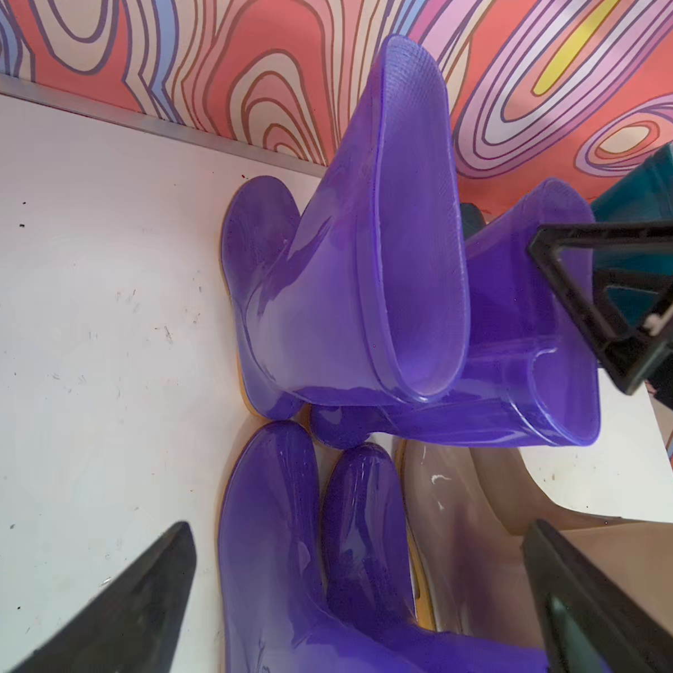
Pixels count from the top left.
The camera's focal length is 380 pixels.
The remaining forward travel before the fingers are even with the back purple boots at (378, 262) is 7.6 cm.
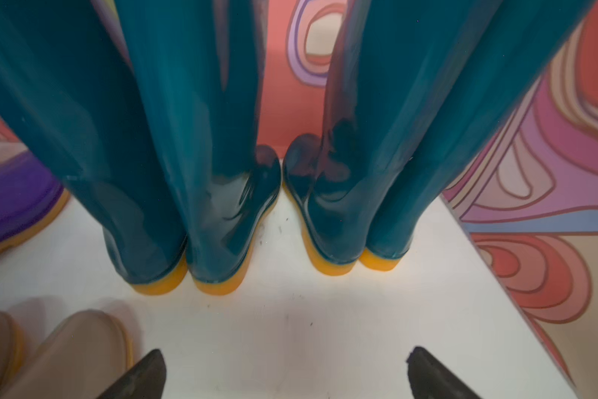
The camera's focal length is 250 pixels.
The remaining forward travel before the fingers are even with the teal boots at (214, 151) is 8.6 cm.
